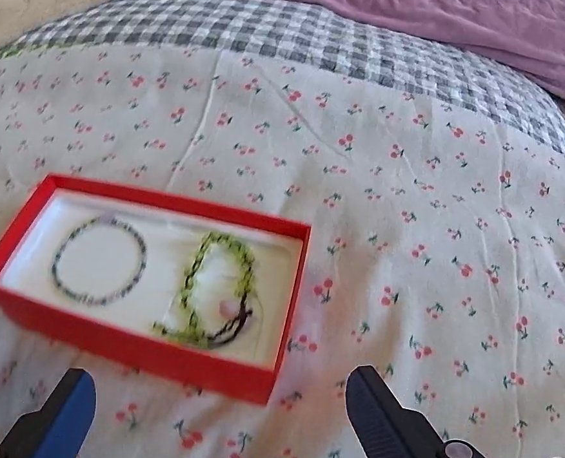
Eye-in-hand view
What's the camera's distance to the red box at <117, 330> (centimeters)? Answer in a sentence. The red box at <117, 330> appears at a camera distance of 17.1 centimeters.
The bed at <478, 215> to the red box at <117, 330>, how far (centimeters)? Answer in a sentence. Taking depth into account, the bed at <478, 215> and the red box at <117, 330> are 27.9 centimeters apart.
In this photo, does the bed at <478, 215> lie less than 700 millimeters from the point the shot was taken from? yes
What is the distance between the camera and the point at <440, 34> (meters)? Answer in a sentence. Seen from the camera, the point at <440, 34> lies at a depth of 0.491 meters.
